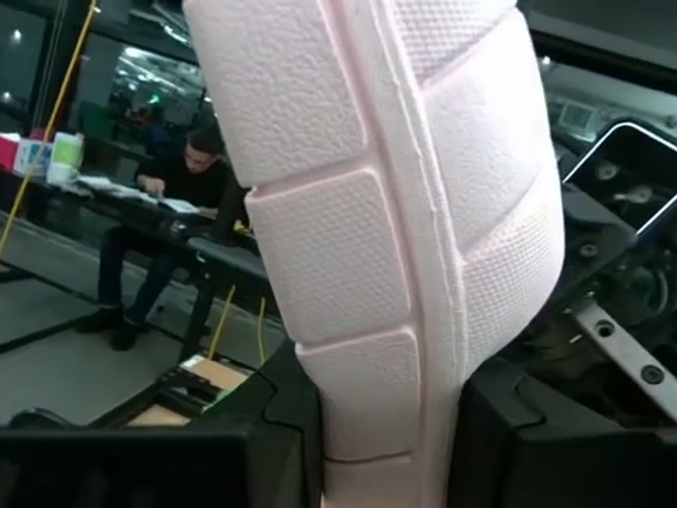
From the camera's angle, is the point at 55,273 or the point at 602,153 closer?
the point at 602,153

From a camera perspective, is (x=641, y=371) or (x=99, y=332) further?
(x=99, y=332)

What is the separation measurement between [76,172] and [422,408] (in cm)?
248.3

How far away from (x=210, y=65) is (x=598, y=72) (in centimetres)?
374.8

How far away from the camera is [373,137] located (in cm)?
6.6

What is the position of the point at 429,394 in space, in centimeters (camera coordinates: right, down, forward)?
(1.5, 2.3, 7.5)

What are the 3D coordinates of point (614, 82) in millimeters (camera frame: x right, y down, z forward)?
(1880, -1169, 3133)

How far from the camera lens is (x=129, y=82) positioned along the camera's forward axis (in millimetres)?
3766

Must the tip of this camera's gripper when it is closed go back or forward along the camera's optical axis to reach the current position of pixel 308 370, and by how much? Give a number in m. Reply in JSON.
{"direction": "back", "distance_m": 0.036}

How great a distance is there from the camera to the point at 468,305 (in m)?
0.073

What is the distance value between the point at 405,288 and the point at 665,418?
0.134 m

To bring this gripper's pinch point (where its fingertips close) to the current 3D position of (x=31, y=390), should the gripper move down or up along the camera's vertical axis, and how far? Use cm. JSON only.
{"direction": "down", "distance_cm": 57.4}

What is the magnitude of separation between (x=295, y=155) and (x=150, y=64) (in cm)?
428.3

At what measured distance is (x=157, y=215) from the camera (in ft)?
6.915

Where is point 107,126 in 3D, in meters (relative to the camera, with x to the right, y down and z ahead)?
(-1.938, -1.071, 3.783)

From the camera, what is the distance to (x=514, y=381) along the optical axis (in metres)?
0.072

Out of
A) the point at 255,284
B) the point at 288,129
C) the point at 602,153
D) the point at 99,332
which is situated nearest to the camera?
the point at 288,129

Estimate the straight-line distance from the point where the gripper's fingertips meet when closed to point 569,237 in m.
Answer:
0.103

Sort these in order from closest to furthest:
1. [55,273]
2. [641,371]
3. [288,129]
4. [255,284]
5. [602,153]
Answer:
[288,129] → [641,371] → [602,153] → [255,284] → [55,273]

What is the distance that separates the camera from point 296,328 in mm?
73

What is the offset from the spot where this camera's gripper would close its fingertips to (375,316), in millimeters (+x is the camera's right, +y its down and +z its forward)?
(-2, -10, -38)

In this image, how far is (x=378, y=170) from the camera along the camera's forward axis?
0.219 feet

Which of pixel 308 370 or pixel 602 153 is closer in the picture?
pixel 308 370

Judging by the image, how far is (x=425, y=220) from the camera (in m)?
0.068

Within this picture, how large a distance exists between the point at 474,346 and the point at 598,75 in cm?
374.1

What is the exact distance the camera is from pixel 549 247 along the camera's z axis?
8.0cm

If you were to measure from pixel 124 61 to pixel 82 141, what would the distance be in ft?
6.433
